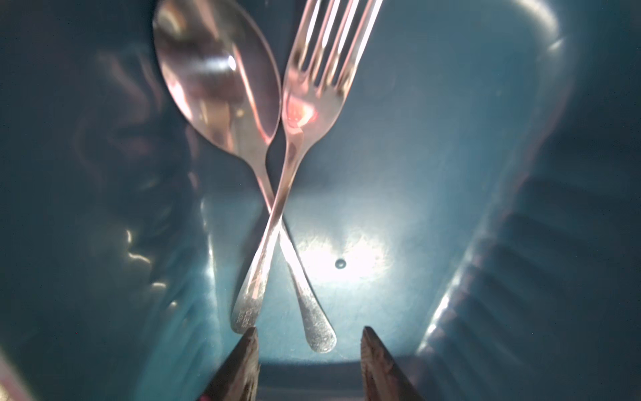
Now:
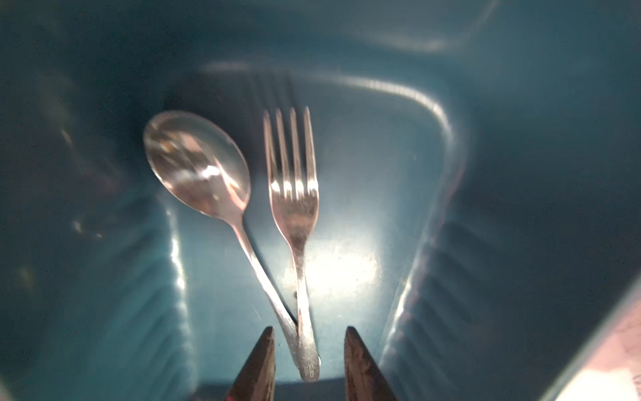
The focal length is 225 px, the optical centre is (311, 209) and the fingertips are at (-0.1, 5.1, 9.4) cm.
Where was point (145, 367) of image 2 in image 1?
[166, 341]
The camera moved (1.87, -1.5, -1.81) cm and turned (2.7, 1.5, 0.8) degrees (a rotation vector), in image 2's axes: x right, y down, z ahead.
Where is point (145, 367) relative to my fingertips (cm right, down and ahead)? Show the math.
Match in image 1: (166, 341)
Lens distortion: small, but non-square pixels can throw off triangulation
Estimated depth ~ 10.9 cm
Right of the camera ~ -8.1 cm
Down from the camera ~ 7.2 cm
From the fingertips = (right, down, depth) - fingertips = (-8.1, 7.2, 10.9) - (-0.1, 5.1, 9.4) = (-8.0, 2.1, 1.5) cm
Would the fingertips close on that exact spot? no
